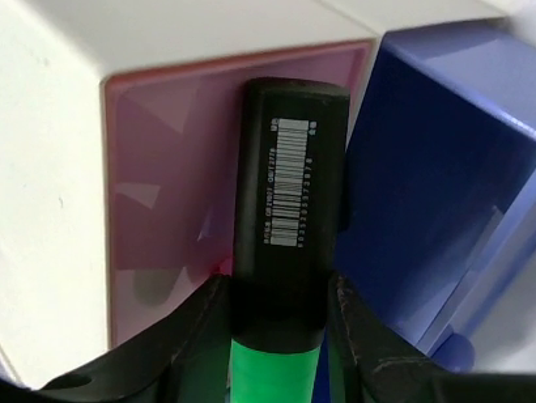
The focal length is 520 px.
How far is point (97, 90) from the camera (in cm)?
9.0
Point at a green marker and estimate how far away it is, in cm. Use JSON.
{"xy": [292, 145], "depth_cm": 11.9}
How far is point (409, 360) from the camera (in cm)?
8.4
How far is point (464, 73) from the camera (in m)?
0.137
